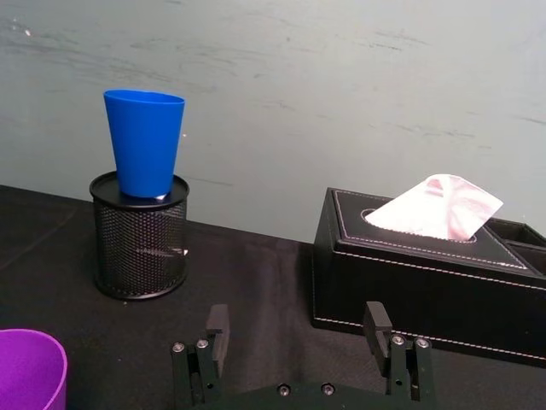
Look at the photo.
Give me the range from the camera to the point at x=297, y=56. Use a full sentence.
From the viewpoint of this photo, the point at x=297, y=56 is 59.9 cm away.
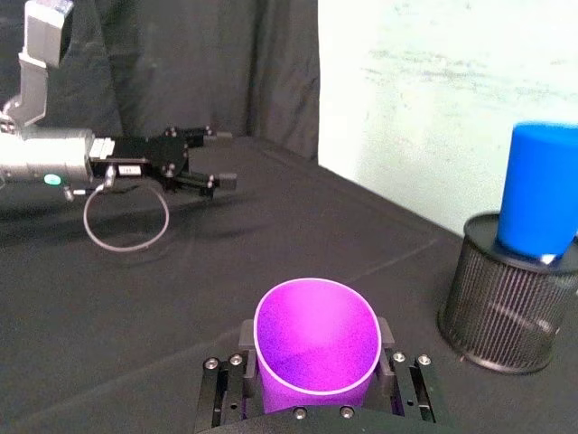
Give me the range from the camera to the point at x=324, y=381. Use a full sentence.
From the viewpoint of this photo, the point at x=324, y=381 is 17.7 cm away.
